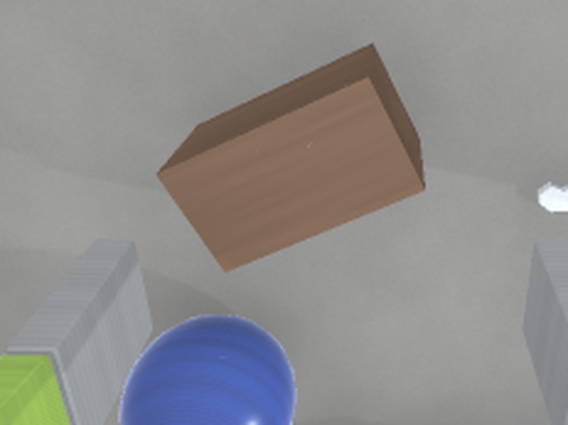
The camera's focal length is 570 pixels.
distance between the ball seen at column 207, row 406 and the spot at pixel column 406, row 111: 0.081 metres
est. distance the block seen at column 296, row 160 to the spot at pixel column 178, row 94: 0.042 metres
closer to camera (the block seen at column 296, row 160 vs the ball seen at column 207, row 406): The block
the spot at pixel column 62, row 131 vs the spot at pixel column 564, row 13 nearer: The spot at pixel column 564, row 13
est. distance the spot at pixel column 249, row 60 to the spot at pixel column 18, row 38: 0.053 metres
